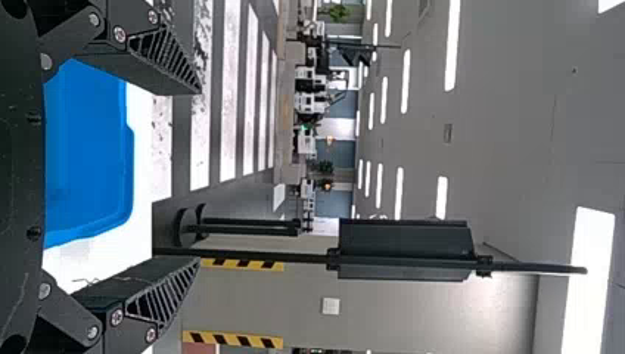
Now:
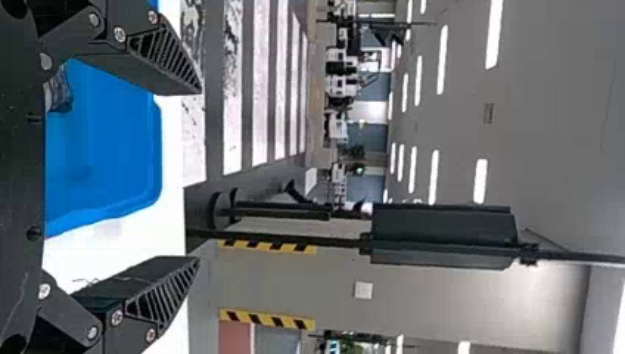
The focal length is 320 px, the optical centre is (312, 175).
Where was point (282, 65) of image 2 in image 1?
[251, 82]
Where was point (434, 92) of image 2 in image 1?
[398, 110]
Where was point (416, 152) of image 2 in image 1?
[382, 169]
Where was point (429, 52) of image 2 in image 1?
[394, 73]
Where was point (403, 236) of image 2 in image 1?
[368, 251]
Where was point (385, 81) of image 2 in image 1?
[352, 99]
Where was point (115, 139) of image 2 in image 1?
[89, 160]
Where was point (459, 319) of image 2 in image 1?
[422, 331]
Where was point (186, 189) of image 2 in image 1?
[154, 205]
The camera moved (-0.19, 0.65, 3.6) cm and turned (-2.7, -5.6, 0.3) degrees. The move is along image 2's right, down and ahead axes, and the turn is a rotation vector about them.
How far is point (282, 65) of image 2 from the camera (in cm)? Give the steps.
Match in image 1: (251, 82)
Lens distortion: small
Corrected for the turn = (251, 82) rotated by (2.7, 5.6, -0.3) degrees = (282, 67)
Disparity in y = 67 − 65 = 2 px, too small to triangulate
Estimated depth ≈ 428.9 cm
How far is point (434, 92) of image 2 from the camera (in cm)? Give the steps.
Match in image 1: (398, 110)
Lens distortion: small
Corrected for the turn = (398, 110) rotated by (2.7, 5.6, -0.3) degrees = (433, 91)
Disparity in x = 433 − 434 = -1 px, too small to triangulate
Estimated depth ≈ 674.2 cm
